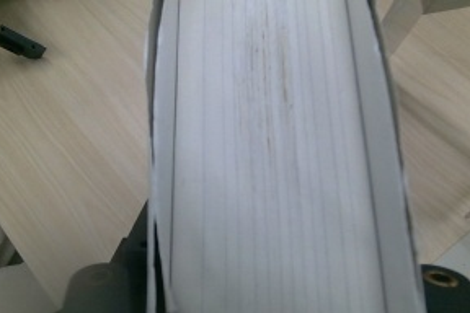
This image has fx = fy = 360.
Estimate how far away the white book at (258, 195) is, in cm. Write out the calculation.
Real size ~ 5.0 cm
Edges: (151, 196), (401, 194)
Size in the image = sqrt((401 - 151)**2 + (196 - 194)**2) = 250 px
Distance from the camera = focal length * real size / size in the image = 360 * 5.0 / 250 = 7.2 cm
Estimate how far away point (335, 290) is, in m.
0.07
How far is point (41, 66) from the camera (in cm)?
35.1
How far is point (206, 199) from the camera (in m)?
0.07
